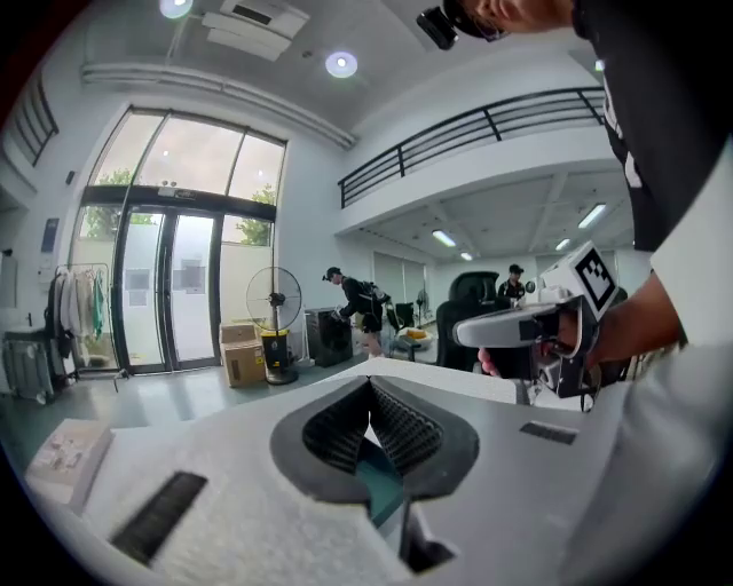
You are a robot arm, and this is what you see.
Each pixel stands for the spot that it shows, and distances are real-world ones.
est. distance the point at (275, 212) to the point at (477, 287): 3.44 metres.
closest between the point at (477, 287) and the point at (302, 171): The point at (477, 287).
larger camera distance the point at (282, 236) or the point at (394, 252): The point at (394, 252).
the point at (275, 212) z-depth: 2.88 metres.
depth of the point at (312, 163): 3.18 metres.
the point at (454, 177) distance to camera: 1.93 metres.
